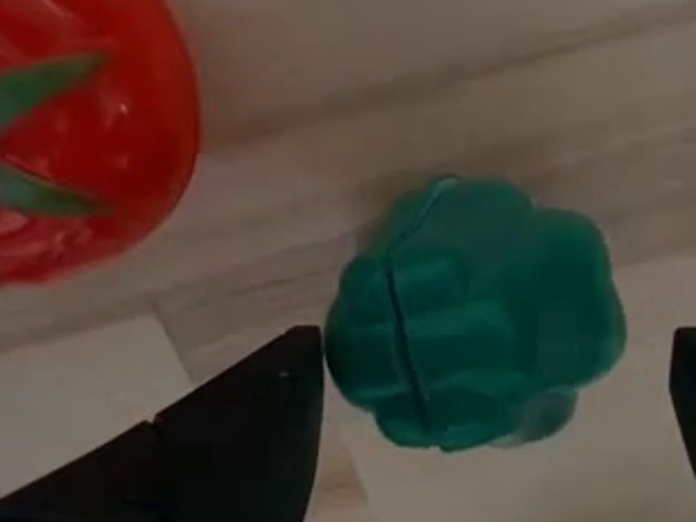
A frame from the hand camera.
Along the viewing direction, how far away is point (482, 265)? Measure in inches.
4.3 inches
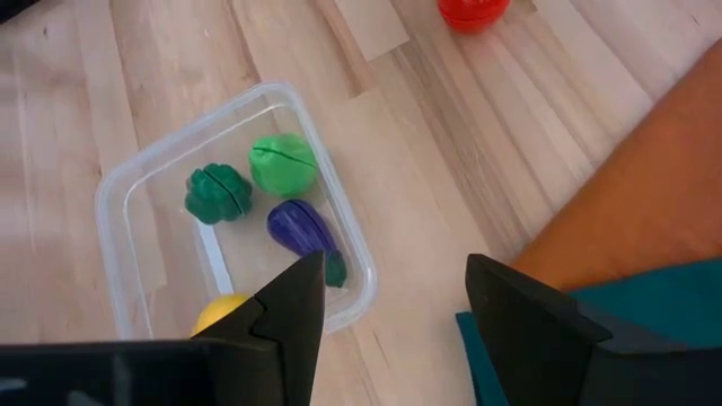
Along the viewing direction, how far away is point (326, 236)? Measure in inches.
10.1 inches
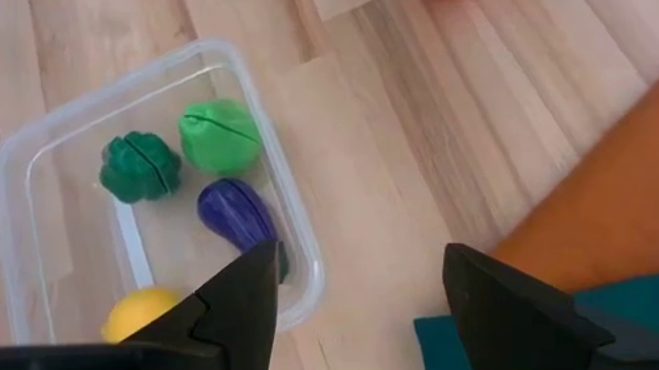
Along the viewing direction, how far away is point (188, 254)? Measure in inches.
11.2 inches
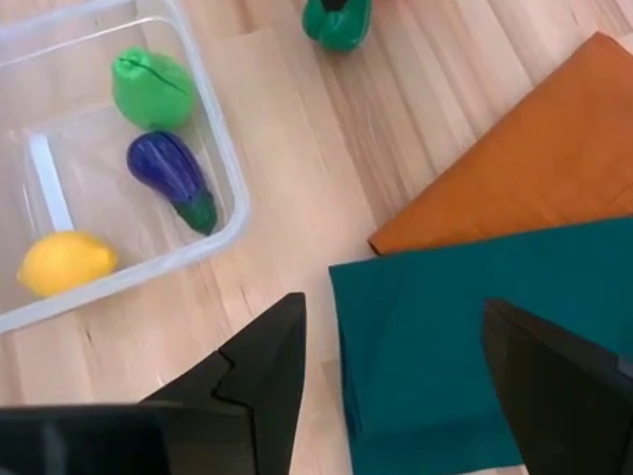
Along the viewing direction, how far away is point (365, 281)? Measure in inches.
10.9 inches
